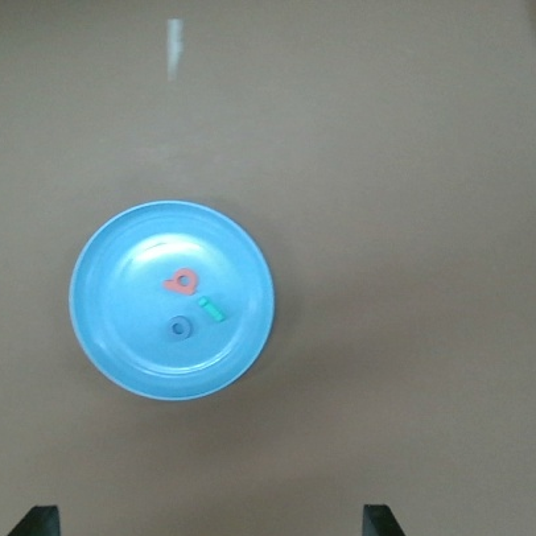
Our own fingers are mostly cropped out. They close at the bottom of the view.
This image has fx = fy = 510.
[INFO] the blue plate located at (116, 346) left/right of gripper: left
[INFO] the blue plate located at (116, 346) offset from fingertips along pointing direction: 357 millimetres
